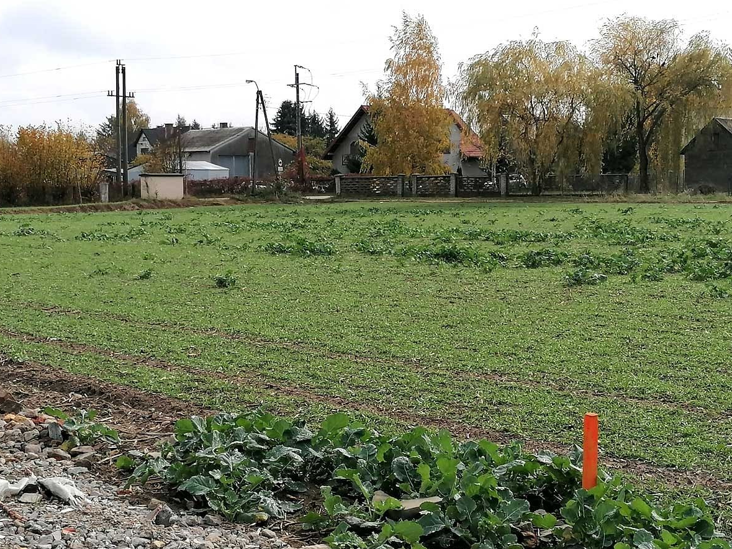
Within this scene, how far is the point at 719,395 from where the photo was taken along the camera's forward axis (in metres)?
5.67

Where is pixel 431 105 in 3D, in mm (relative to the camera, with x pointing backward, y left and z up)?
(-53312, -4391, 11398)

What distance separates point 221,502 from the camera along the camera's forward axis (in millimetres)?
3886

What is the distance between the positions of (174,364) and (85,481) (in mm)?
2767

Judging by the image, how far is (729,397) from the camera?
18.4 ft

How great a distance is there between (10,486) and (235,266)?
9856 mm

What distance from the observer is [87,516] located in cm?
384

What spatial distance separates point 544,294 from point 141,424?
6.15 m

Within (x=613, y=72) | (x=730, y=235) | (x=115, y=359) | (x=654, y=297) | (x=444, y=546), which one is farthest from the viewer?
(x=613, y=72)

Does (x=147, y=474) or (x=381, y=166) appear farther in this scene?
(x=381, y=166)

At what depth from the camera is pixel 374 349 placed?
24.5 ft

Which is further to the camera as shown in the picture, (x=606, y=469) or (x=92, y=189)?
(x=92, y=189)

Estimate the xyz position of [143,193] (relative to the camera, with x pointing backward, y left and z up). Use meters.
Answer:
(-46.28, 13.01, 4.74)

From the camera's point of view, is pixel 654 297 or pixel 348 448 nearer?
pixel 348 448

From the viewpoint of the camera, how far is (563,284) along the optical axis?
10896mm

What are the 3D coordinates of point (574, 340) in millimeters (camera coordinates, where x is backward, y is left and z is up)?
(-7586, -1999, -633)

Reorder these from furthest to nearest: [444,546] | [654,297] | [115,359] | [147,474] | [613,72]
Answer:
[613,72] > [654,297] > [115,359] > [147,474] > [444,546]

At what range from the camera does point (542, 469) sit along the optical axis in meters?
3.96

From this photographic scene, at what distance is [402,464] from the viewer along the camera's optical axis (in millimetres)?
4044

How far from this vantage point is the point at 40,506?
12.9 feet

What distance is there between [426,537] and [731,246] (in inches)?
510

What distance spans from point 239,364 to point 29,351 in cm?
228

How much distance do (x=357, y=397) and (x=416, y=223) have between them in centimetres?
1921
